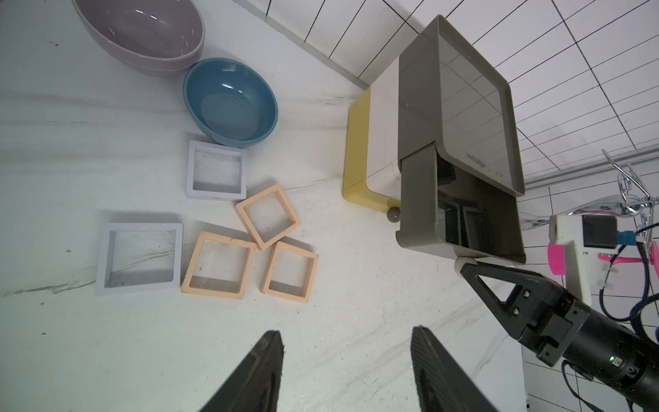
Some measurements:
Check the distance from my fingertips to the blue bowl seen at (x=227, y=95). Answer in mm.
About 363 mm straight-line.
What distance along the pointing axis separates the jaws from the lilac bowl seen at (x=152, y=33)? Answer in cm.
Around 30.4 cm to go.
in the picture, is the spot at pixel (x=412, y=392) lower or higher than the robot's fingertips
In the picture, the spot at pixel (x=412, y=392) appears lower than the robot's fingertips.
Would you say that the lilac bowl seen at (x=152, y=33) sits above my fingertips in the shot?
Yes.
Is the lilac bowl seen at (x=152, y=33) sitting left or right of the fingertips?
It's left for the lilac bowl seen at (x=152, y=33).
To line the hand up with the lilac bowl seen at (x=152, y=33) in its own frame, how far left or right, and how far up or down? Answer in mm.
You'd move 246 mm to the left and 141 mm up.
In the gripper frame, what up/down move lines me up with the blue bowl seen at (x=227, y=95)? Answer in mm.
In gripper coordinates, the vertical correction needed to align with the blue bowl seen at (x=227, y=95) is 72 mm up.
